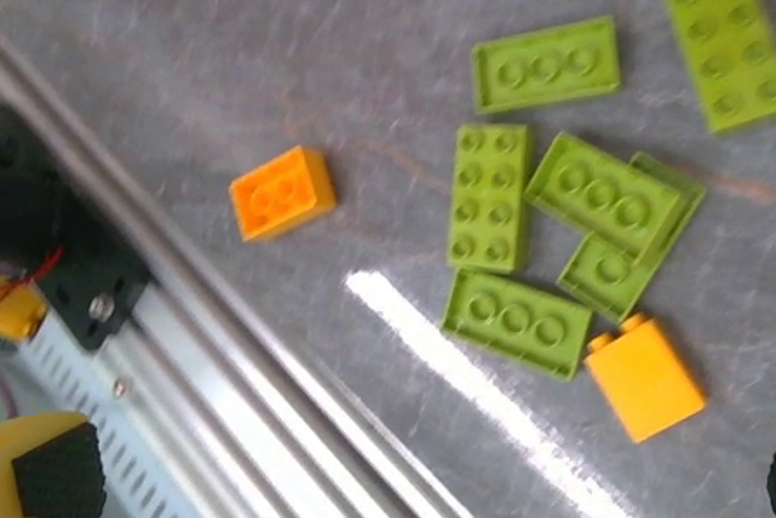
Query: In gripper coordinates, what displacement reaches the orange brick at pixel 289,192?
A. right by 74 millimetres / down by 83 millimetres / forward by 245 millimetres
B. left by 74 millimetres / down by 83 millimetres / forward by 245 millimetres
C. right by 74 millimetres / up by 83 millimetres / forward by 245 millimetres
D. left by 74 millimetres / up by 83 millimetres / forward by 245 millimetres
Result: B. left by 74 millimetres / down by 83 millimetres / forward by 245 millimetres
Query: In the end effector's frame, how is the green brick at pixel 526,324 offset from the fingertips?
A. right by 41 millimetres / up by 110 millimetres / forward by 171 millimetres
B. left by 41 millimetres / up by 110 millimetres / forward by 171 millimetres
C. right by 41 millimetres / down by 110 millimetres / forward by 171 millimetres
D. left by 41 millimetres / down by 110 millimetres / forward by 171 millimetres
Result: C. right by 41 millimetres / down by 110 millimetres / forward by 171 millimetres
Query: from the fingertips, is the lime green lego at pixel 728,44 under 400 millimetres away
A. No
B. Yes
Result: B. Yes
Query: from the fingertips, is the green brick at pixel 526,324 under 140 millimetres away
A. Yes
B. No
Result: B. No
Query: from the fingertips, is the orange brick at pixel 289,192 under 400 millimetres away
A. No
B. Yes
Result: B. Yes
